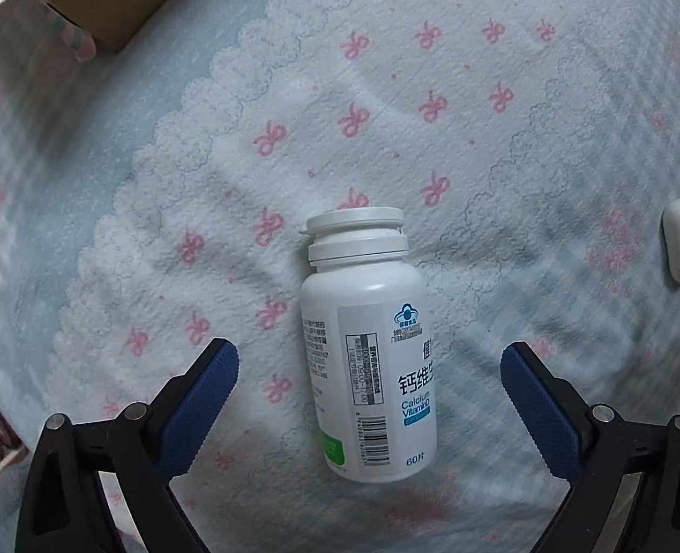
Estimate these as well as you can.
1. How far is the spot at pixel [183, 84] from me, looking through this camera? (Unit: m) Reply in plain English.
Depth: 0.129 m.
2. In this image, is the spot at pixel [521, 472] over 0.075 m away from the camera? Reply YES or NO.
YES
3. Camera-to-white pill bottle located at [367, 346] range? (Unit: m) Reply in plain English.
Approximately 0.106 m.
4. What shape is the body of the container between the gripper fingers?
Cylindrical with rounded shoulders
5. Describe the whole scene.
A white bottle of calcium and vitamin D tablets lies on a pale blue and white cloth patterned with pink bows and lace. Two dark gripper fingers with blue pads reach in from the bottom corners. Parts of a brown object and a white object show at the edges of the view.
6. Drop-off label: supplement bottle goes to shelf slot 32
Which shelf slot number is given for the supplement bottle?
Slot 32
